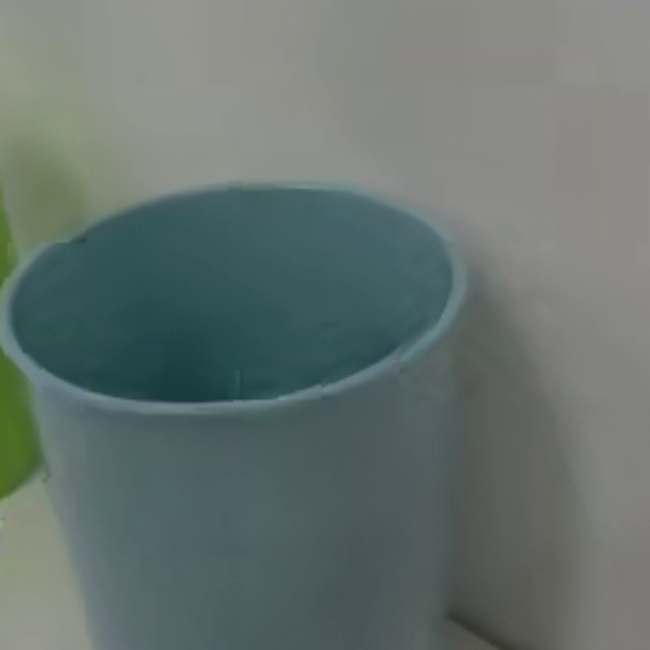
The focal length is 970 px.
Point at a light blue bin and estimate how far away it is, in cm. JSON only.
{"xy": [251, 457], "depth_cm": 28.1}
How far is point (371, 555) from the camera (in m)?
0.318
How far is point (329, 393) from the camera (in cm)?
27.8
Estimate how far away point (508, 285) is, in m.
0.378
